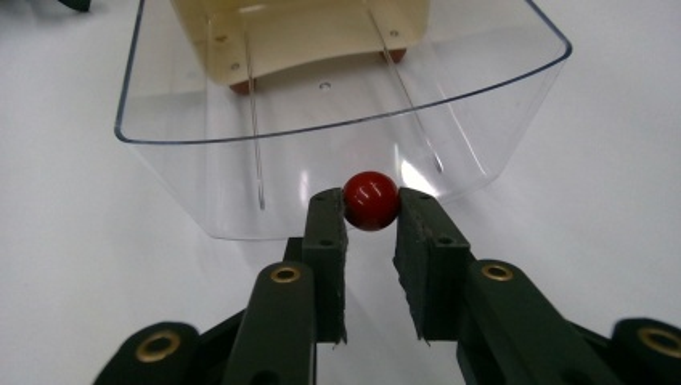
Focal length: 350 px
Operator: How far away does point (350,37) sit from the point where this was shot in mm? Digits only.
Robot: 214
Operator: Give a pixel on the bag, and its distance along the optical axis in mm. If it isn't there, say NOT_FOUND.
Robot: NOT_FOUND
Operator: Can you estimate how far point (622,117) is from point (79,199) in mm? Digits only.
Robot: 295
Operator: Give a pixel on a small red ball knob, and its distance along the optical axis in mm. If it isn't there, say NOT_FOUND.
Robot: (370,199), 95 millimetres
